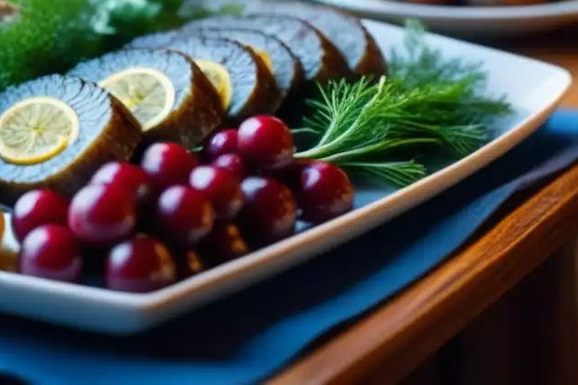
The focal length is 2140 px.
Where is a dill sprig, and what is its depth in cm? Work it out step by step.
Pixel: (403, 113)
Endpoints: (299, 154), (502, 100)
Apparent size = √((502 − 299)² + (154 − 100)²) = 210 px
Real size ≈ 10.7 cm
Depth = focal length × real size ÷ apparent size = 2140 × 10.7 ÷ 210 = 109.0 cm
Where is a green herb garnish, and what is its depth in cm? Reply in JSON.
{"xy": [85, 17], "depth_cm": 119.4}
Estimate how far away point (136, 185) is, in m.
0.937
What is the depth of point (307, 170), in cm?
99.8
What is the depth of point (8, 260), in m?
0.959
